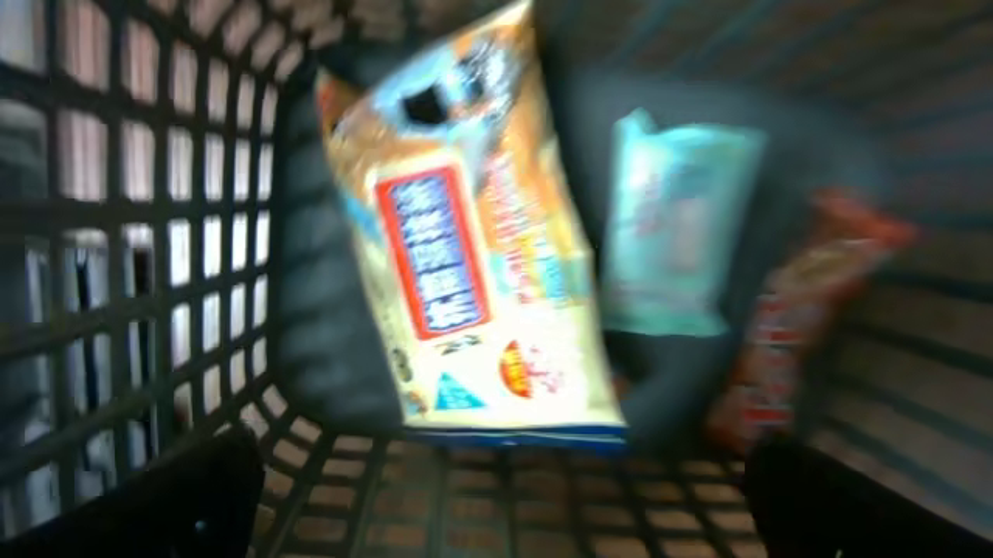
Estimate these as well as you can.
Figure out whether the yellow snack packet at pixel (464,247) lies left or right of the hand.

left

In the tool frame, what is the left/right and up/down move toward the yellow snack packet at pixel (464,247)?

left: 0.017 m, down: 0.022 m

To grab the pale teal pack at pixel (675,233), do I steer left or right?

right

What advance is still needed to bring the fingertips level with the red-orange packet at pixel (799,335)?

around 0.196 m

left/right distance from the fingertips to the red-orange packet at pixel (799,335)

right: 0.188 m

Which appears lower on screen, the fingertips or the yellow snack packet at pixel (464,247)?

the fingertips

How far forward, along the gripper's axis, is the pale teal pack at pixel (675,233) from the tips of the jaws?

around 0.198 m

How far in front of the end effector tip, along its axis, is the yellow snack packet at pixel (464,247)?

around 0.158 m

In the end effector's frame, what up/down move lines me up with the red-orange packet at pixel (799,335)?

down: 0.097 m

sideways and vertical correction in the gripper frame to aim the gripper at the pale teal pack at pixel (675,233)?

right: 0.100 m, down: 0.030 m

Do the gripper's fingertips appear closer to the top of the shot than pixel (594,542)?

yes

